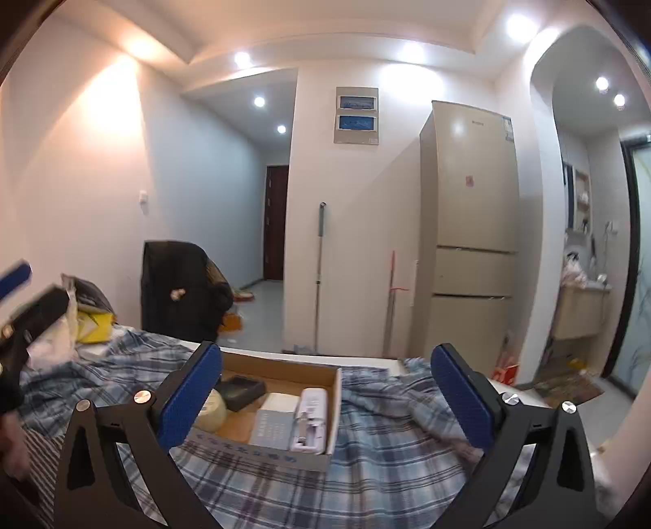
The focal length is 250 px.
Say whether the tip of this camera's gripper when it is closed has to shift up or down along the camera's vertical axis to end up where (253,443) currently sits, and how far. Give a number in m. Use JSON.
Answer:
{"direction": "down", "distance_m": 0.161}

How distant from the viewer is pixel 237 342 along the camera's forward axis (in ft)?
6.799

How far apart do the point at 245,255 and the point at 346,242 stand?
2605mm

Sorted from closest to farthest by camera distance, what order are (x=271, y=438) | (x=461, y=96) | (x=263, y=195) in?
(x=271, y=438)
(x=461, y=96)
(x=263, y=195)

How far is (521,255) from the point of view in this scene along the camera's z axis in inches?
51.48

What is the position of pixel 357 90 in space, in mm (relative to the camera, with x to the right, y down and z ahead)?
(255, -1378, 1528)

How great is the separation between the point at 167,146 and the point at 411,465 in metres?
2.655

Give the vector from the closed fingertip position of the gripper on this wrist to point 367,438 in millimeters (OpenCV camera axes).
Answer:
(55, 181, 140)

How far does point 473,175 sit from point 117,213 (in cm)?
239.1

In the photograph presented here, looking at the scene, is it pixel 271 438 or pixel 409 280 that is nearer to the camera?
pixel 271 438

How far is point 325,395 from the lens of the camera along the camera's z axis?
341 millimetres

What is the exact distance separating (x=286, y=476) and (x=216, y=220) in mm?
3176

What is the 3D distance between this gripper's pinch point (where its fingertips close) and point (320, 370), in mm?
286

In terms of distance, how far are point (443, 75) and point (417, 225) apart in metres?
1.346

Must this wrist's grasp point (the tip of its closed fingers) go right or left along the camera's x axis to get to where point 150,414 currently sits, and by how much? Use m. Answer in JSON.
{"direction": "left", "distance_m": 0.057}

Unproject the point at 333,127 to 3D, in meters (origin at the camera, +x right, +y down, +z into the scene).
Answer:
(0.069, -1.051, 1.609)

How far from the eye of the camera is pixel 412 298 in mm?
1681

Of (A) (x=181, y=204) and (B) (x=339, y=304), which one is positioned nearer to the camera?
(B) (x=339, y=304)

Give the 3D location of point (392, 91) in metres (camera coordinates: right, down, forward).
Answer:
(0.522, -1.375, 1.492)

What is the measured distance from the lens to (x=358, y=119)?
5.153 ft

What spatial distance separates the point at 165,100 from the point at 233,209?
1.931 metres

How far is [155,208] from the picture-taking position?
1.840 metres

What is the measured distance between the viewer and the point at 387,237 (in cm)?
166.1

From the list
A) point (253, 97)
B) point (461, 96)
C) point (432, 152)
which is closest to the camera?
point (432, 152)

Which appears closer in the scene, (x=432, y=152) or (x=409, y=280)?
(x=432, y=152)

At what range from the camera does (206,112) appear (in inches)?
89.23

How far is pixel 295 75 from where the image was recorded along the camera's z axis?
1683mm
